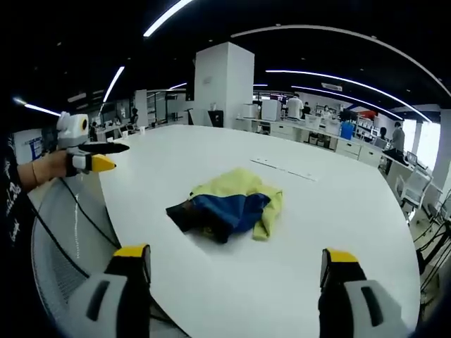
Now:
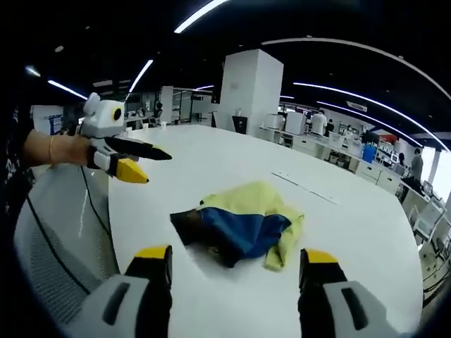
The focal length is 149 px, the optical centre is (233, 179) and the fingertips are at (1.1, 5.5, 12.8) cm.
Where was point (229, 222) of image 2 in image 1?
[217, 204]
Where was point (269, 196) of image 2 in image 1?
[248, 179]
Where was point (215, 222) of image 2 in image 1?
[205, 204]
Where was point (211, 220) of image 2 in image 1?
[202, 204]
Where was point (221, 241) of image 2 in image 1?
[213, 220]
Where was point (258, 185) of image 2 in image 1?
[238, 171]
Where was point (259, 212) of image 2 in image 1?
[241, 193]
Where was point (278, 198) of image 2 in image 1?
[257, 179]
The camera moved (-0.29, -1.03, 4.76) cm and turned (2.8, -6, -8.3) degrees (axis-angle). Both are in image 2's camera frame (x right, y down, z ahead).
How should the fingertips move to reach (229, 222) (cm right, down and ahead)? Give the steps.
Same point in image 1: (217, 204)
Lens distortion: too large to triangulate
Depth by eye ~ 22.4 cm
Right of the camera ~ -0.5 cm
Down from the camera ~ 6.6 cm
Offset = (right, down, depth) - fingertips = (-0.5, 6.6, 22.4) - (1.1, 5.5, 12.8) = (-1.6, 1.1, 9.6) cm
If I closed now, would that point be between the fingertips? no
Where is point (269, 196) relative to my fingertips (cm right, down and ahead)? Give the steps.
Same point in image 1: (248, 179)
Lens distortion: small
With the camera's turn undone = (248, 179) rotated by (-2.8, 6, 8.3) degrees = (263, 190)
Shift in x = 263 - 269 = -6 px, too small to triangulate
Depth by eye ~ 27.7 cm
Right of the camera ~ 7.0 cm
Down from the camera ~ 3.1 cm
Offset = (right, down, depth) - fingertips = (7.0, 3.1, 27.7) - (1.1, 5.5, 12.8) = (5.9, -2.4, 14.9) cm
If I closed now, would that point be between the fingertips? no
